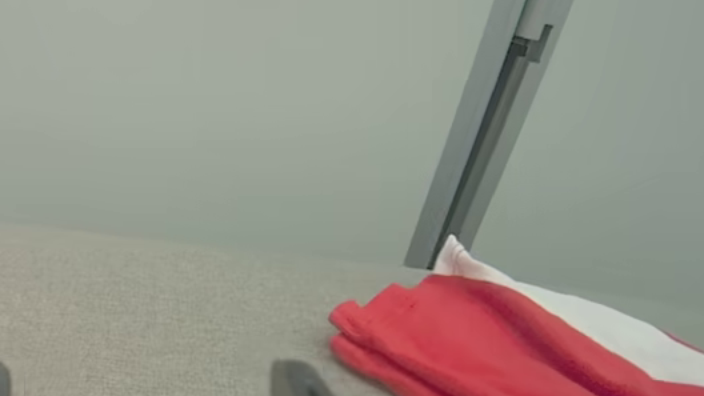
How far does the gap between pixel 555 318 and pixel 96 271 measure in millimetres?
234

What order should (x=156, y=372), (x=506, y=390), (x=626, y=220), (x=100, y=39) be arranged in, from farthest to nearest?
(x=626, y=220) > (x=100, y=39) > (x=506, y=390) > (x=156, y=372)

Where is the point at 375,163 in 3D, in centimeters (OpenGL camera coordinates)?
(2.1, 3.3, -72.1)

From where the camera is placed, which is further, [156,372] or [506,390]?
[506,390]

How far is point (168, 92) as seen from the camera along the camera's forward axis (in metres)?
0.643

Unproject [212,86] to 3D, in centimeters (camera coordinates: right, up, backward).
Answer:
(-13.2, 10.9, -65.2)

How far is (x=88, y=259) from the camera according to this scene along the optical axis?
358 millimetres

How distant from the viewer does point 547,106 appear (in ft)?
2.436

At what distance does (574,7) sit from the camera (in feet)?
2.327

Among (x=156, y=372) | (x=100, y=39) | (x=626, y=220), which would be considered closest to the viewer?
(x=156, y=372)

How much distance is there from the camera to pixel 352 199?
732 millimetres

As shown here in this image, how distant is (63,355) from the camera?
0.857ft

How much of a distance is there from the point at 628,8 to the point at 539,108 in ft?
0.361

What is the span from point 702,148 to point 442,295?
514mm

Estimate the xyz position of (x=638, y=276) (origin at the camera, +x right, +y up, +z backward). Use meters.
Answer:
(0.306, -0.092, -0.844)

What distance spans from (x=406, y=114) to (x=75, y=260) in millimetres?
425

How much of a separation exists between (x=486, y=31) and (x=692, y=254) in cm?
35.7

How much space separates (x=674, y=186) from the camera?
2.638 ft

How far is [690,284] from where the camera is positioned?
860 millimetres

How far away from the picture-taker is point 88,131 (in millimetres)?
637

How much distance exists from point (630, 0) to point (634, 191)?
195mm

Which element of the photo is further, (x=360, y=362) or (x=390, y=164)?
(x=390, y=164)
